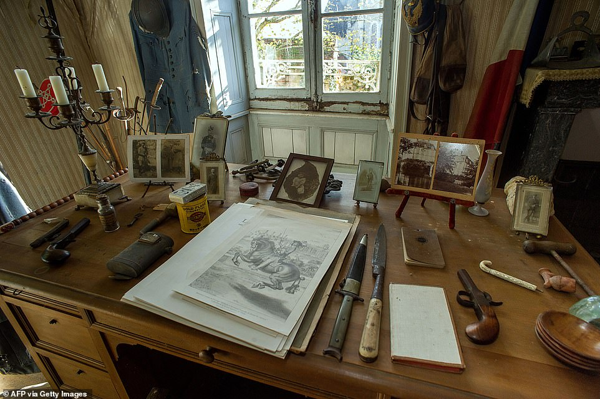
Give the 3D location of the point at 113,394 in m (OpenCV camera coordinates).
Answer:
(-0.64, 0.67, 1.03)

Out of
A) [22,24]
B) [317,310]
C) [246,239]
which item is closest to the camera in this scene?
[317,310]

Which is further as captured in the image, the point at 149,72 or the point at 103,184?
the point at 149,72

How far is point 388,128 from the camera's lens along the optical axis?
2.53 m

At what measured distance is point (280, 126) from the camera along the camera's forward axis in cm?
312

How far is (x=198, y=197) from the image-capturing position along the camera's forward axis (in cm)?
93

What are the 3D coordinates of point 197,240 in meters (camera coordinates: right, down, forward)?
(-0.30, 0.12, 0.88)

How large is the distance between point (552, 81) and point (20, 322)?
2.55 m

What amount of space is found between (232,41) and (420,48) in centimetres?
172

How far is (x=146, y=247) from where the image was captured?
833mm

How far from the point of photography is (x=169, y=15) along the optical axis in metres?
2.30

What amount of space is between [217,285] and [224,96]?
2435 mm

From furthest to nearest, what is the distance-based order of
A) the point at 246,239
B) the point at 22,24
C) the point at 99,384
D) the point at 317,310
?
the point at 22,24 → the point at 99,384 → the point at 246,239 → the point at 317,310

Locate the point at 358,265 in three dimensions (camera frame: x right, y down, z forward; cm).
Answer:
(15, 17, 76)

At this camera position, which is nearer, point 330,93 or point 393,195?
point 393,195

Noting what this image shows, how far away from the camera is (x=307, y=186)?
1055 millimetres

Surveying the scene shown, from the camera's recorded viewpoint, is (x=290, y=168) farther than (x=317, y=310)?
Yes

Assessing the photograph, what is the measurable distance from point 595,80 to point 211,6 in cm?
260

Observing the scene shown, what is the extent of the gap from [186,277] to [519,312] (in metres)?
0.74

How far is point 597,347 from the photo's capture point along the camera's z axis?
19.5 inches

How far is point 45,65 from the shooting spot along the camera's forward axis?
2.42 m

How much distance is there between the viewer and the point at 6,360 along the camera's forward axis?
4.68 ft

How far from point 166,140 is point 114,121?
228 cm
